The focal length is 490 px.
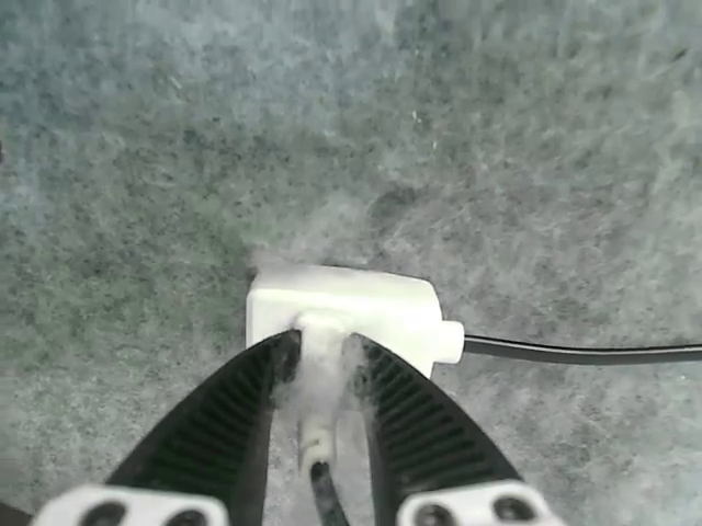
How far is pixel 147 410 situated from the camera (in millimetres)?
166

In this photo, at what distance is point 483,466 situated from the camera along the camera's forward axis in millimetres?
86

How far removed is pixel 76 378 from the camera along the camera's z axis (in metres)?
0.162

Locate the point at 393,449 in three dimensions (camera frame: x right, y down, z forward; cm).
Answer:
(0.6, 3.5, 9.3)

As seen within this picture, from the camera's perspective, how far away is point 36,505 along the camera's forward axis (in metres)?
0.188

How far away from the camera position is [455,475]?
85 mm

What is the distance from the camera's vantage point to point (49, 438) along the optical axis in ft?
0.571

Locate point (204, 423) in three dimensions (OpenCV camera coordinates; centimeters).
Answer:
(-2.9, 3.0, 9.3)

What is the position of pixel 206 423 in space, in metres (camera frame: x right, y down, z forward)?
(-0.029, 0.030, 0.093)

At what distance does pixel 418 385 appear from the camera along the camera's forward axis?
0.109m

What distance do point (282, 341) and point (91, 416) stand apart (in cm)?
9.3

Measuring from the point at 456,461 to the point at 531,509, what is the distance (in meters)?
0.015

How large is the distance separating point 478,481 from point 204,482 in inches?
1.80

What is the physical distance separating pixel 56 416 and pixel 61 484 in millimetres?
33

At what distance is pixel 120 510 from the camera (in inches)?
2.84

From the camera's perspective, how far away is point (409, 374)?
0.112 m

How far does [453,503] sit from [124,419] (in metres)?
0.133
